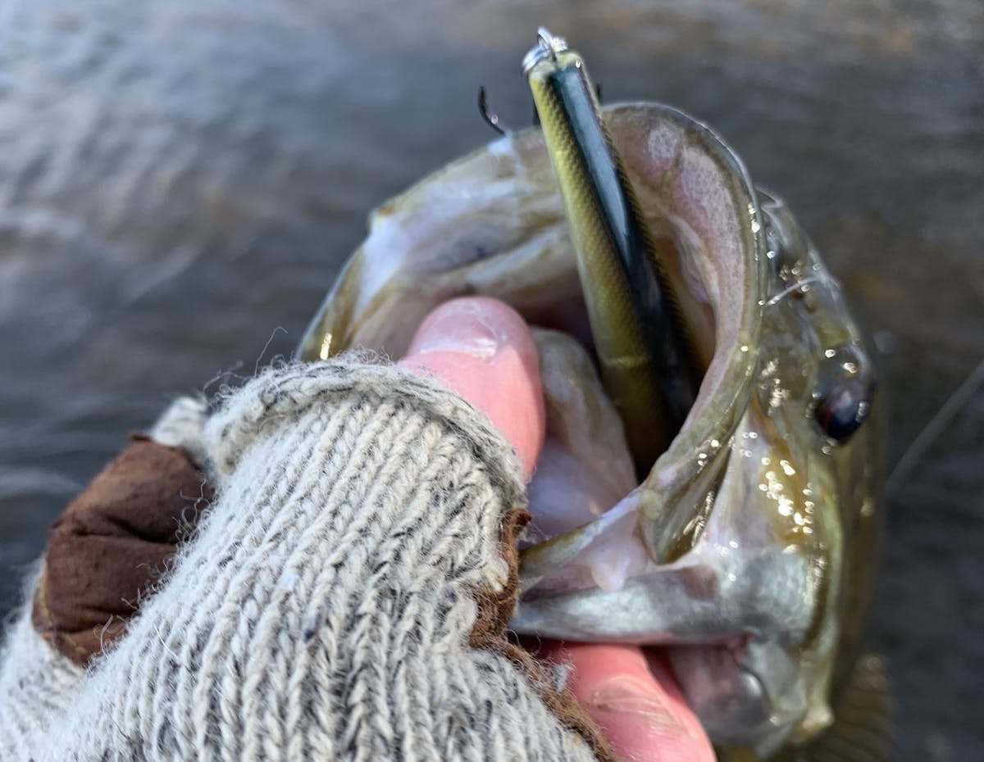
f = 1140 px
How far is the yellow and black lure from where the picture was taken?
Roughly 19.3 centimeters.

Guess how far the surface at (346,610) is from the lens.
It's roughly 15.9 centimeters from the lens.

What's the as-the-crow-flies distance from the yellow and black lure at (613,256) to the surface at (637,433)?
It's about 3.8 centimeters.

How far is the surface at (346,610) to the surface at (458,494)?
My estimate is 2.7 centimeters.

